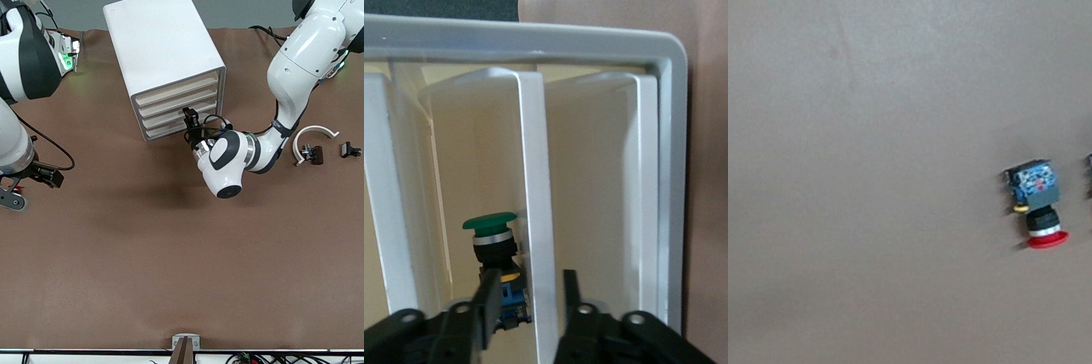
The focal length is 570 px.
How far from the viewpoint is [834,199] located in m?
0.490

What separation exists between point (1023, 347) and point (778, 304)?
0.246m

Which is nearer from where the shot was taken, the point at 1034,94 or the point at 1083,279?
the point at 1034,94

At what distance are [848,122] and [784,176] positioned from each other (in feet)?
0.235

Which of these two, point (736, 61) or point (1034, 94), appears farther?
point (1034, 94)

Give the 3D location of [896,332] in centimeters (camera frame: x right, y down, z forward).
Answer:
(-1.3, 14.0, 51.9)

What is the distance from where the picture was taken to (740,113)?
1.507ft

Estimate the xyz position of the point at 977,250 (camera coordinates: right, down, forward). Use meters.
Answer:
(0.062, 0.065, 0.533)

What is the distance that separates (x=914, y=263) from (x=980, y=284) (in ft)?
0.228

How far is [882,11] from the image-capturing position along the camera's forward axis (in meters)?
0.484

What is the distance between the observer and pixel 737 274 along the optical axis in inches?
18.58

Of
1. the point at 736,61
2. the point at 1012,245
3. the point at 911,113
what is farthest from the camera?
the point at 1012,245

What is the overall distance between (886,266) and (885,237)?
0.027 m

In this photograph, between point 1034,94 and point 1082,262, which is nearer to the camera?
point 1034,94

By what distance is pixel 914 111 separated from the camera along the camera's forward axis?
0.502m

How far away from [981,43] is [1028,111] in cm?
7.7

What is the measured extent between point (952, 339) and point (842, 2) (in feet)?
1.051

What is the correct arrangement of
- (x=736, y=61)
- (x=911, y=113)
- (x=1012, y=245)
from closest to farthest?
(x=736, y=61), (x=911, y=113), (x=1012, y=245)

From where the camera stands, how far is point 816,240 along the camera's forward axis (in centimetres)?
48.9

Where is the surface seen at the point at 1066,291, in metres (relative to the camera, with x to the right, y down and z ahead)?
(0.154, 0.109, 0.565)

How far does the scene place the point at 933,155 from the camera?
511 millimetres

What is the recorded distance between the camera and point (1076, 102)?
54.6 cm

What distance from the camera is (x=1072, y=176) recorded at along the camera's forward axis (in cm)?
55.3
